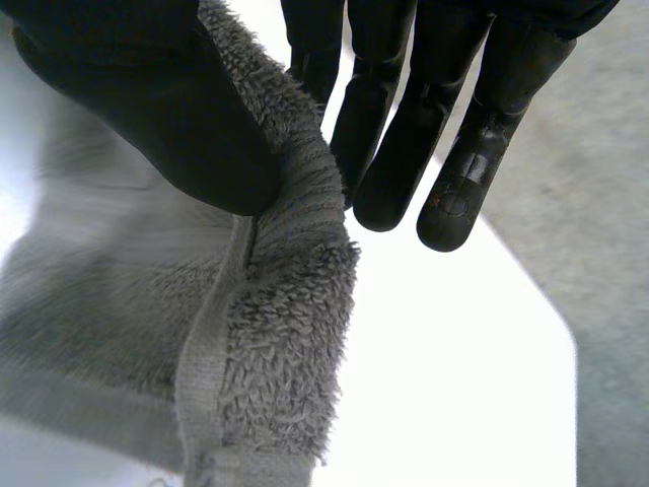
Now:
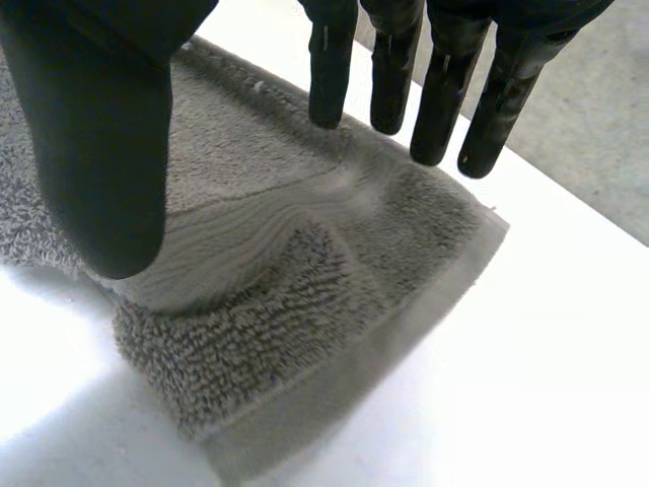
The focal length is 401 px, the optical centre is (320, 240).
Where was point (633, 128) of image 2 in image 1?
[526, 174]
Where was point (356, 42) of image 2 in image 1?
[344, 48]
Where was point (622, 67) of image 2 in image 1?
[528, 128]
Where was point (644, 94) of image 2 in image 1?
[537, 152]
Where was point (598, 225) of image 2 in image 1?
[486, 239]
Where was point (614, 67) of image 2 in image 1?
[523, 127]
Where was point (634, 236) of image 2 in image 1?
[510, 252]
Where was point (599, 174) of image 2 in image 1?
[498, 201]
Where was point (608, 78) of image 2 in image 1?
[518, 134]
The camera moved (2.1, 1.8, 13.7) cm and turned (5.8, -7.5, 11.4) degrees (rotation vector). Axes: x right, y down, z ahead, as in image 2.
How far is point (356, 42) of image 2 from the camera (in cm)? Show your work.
Same point in image 1: (344, 48)
Lens distortion: small
With the camera's turn undone = (344, 48) rotated by (-5.8, 7.5, -11.4) degrees = (361, 88)
Shift in y = 88 − 42 = 46 px
Pixels from centre = 88 − 240 = -152 px
Depth = (focal length × move down − pixels from centre × move ahead) / shift = (401 × 1.8 − (-152) × 13.7) / 46 = (721.8 − (-2082.4)) / 46 = 2804.2 / 46 = 61.0 cm
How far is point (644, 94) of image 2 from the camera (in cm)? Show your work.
Same point in image 1: (537, 152)
Lens distortion: small
With the camera's turn undone = (537, 152) rotated by (-5.8, 7.5, -11.4) degrees = (584, 140)
Shift in x = 584 − 644 = -60 px
Pixels from centre = 584 − 320 = 264 px
Depth = (focal length × move right − pixels from centre × move ahead) / shift = (401 × 2.1 − 264 × 13.7) / (-60) = (842.1 − 3616.8) / (-60) = -2774.7 / (-60) = 46.2 cm
